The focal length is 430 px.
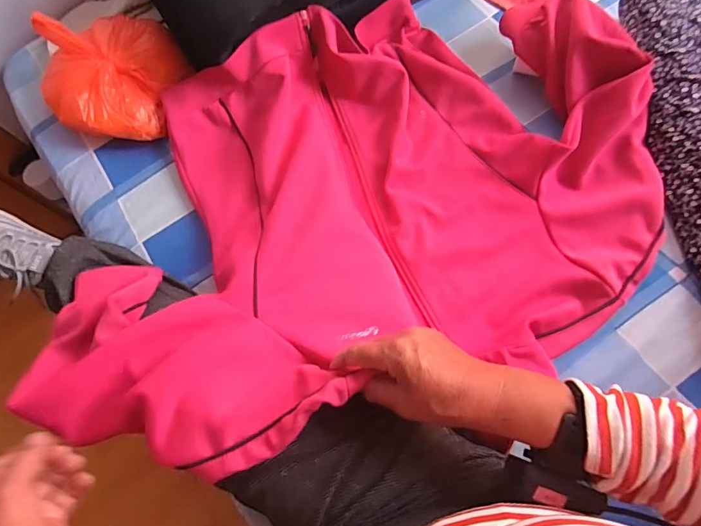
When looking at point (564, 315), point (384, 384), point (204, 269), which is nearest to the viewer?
point (384, 384)

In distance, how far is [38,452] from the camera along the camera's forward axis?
39.6cm

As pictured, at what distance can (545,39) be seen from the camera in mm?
605

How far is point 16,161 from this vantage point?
2.886 feet

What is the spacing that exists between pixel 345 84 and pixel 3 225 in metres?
0.53

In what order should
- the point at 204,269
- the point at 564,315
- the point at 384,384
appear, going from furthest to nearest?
the point at 204,269
the point at 564,315
the point at 384,384

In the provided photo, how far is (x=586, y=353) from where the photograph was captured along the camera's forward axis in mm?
542

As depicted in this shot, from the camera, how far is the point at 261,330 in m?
0.46

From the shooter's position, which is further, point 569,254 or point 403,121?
point 403,121

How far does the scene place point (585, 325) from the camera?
0.54 metres

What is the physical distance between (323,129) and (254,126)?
105 millimetres

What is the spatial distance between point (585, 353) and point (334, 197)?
376 mm

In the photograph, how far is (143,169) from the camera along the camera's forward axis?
655 mm

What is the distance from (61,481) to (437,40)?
755 millimetres

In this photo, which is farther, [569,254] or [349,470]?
[569,254]

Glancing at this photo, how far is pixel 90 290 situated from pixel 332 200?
0.32 metres

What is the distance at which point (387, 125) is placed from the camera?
64.2 cm

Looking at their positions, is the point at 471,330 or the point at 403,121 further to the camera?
the point at 403,121

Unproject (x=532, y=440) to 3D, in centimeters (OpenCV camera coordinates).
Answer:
(13.6, 13.3, 32.4)

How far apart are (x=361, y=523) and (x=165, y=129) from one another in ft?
1.95

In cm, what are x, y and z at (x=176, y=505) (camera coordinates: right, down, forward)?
(-37.3, 51.8, 92.8)

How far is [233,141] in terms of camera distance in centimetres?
63.8

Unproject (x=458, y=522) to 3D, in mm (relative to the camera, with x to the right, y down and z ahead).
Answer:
(75, 181, 303)
